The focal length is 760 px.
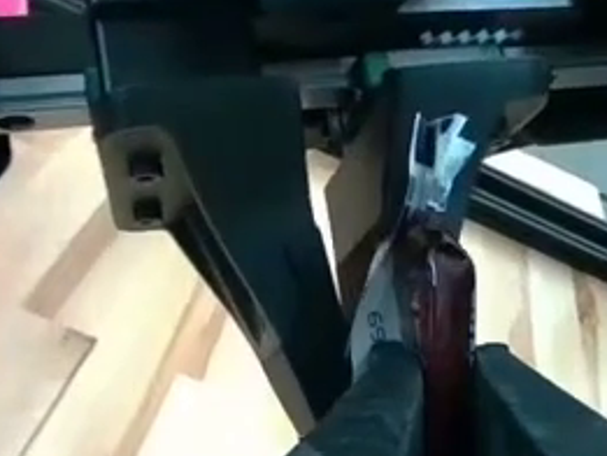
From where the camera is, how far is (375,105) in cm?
13.0

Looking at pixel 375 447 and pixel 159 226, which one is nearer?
pixel 375 447

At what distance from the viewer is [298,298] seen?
0.400 ft

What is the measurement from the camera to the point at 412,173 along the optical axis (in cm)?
12.2

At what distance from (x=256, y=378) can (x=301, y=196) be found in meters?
0.306

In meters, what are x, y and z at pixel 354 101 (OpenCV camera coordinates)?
(0.010, -0.024, 0.143)

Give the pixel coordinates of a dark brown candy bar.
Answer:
(438, 315)

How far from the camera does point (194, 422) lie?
37.9 cm

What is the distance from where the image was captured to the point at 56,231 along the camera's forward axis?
446 millimetres

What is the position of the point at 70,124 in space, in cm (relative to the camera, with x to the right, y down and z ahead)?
(-4.0, -1.8, 13.7)

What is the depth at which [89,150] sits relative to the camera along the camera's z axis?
1.683ft

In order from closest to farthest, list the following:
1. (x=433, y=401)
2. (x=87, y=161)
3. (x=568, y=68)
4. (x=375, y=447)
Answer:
(x=375, y=447) < (x=433, y=401) < (x=568, y=68) < (x=87, y=161)

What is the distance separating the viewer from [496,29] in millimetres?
142

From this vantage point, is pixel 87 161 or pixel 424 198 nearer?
pixel 424 198

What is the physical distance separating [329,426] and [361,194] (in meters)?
0.065

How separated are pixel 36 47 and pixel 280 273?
57mm

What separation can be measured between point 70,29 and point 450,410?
0.090m

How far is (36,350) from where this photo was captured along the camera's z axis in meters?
0.379
